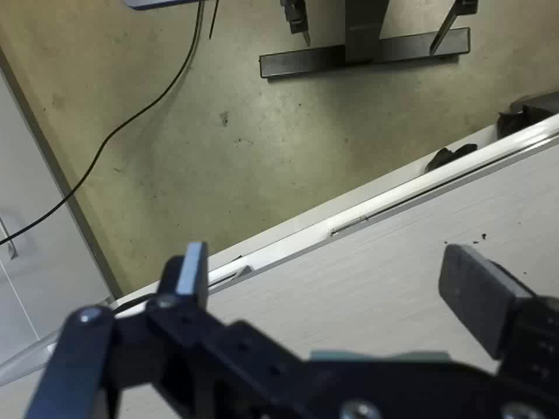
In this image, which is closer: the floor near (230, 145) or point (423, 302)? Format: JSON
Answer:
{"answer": "point (423, 302)"}
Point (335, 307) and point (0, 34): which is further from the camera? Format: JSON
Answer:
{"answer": "point (0, 34)"}
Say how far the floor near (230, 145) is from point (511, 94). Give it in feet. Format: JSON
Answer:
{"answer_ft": 2.9}
